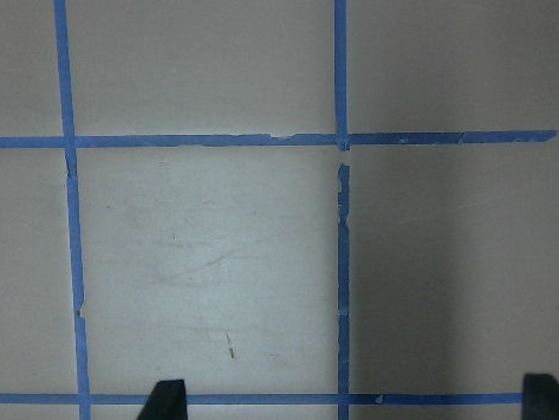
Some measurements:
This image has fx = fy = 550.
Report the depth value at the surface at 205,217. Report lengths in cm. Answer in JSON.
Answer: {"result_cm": 49.5}
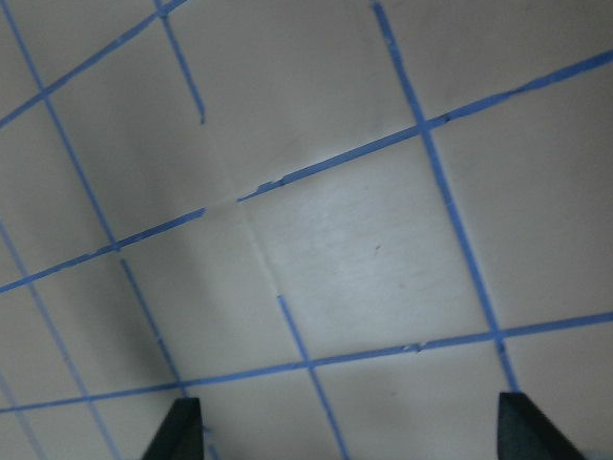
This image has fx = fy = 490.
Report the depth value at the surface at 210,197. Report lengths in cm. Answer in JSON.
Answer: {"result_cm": 63.6}
